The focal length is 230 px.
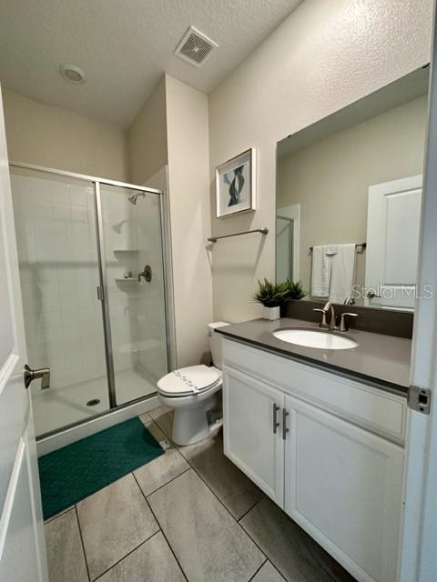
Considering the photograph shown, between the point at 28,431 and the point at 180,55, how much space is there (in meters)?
2.25

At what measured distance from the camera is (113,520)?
1.11 m

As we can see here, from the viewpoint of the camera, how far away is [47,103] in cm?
205

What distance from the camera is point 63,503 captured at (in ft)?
3.89

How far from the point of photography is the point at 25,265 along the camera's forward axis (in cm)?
198

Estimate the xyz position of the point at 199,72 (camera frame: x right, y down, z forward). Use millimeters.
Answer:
(-140, -1645, 1750)

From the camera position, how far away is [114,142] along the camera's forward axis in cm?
246

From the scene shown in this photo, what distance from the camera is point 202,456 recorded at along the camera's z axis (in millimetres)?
1463

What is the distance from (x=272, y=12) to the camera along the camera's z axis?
4.41 ft

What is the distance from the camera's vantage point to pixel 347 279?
124 cm

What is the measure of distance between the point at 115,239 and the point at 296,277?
1728 mm

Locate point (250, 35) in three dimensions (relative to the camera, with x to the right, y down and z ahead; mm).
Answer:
(204, -1616, 1469)

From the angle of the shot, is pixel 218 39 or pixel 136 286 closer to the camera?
pixel 218 39

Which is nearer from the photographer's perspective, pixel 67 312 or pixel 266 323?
pixel 266 323

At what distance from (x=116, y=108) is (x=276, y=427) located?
282cm

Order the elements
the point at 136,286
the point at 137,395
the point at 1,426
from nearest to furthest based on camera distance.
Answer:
1. the point at 1,426
2. the point at 137,395
3. the point at 136,286

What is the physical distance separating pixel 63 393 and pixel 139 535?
1457 millimetres

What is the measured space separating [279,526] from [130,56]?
9.55ft

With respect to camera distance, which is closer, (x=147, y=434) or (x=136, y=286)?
(x=147, y=434)

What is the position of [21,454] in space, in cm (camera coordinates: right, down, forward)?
(-47, 39, 55)

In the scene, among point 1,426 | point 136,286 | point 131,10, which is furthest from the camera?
point 136,286

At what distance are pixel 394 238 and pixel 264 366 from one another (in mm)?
834

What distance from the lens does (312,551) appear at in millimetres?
976
